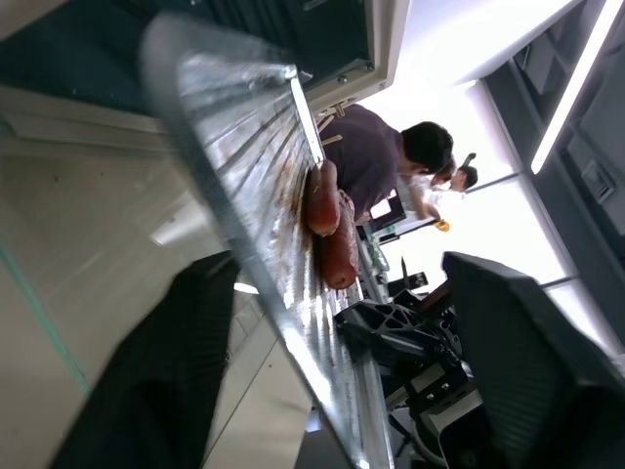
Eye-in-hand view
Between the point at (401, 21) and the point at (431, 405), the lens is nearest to the point at (431, 405).
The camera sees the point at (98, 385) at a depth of 6 cm.
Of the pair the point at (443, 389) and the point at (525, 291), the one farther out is the point at (443, 389).
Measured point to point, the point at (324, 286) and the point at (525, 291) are 11 cm apart.
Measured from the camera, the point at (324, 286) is 18 cm away.
